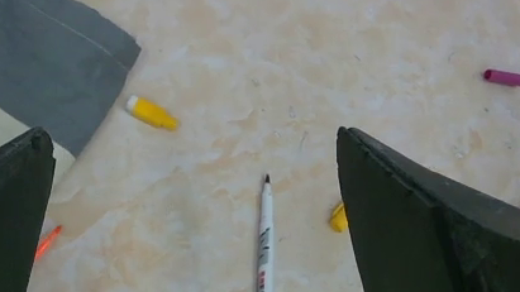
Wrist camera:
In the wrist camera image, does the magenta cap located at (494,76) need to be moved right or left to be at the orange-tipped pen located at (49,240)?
Left.
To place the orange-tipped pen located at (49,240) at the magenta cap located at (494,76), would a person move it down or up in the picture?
Up.
